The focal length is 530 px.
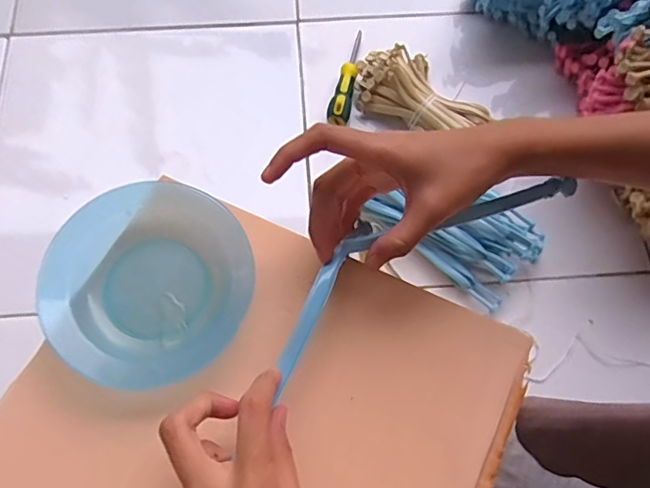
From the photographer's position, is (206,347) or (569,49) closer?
(206,347)

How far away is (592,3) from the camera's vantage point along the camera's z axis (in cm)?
60.7

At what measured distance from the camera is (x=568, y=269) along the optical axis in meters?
0.609

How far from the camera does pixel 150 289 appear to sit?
0.351 meters

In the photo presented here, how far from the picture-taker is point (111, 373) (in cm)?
31.4

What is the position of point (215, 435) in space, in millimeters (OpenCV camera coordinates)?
(-61, 107, 295)

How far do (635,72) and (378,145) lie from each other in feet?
1.235

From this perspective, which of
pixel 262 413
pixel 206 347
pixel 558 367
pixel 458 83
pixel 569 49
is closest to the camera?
pixel 262 413

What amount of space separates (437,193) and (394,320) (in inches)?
3.53

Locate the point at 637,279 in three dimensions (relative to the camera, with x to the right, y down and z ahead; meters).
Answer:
(0.362, 0.041, 0.607)

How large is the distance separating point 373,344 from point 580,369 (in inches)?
13.50

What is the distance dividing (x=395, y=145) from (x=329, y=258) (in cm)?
8.2

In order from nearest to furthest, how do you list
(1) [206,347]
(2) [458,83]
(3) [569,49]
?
(1) [206,347]
(3) [569,49]
(2) [458,83]

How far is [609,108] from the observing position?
22.53 inches

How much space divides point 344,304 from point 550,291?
36.4cm

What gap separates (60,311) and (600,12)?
2.117 ft

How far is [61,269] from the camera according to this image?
1.080 ft

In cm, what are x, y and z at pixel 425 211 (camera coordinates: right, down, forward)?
(5.8, -1.8, 30.1)

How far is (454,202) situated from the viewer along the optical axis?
30.0 cm

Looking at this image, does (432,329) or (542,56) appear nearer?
(432,329)

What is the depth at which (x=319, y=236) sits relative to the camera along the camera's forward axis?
1.087ft

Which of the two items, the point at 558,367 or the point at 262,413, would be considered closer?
the point at 262,413

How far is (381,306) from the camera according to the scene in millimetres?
339
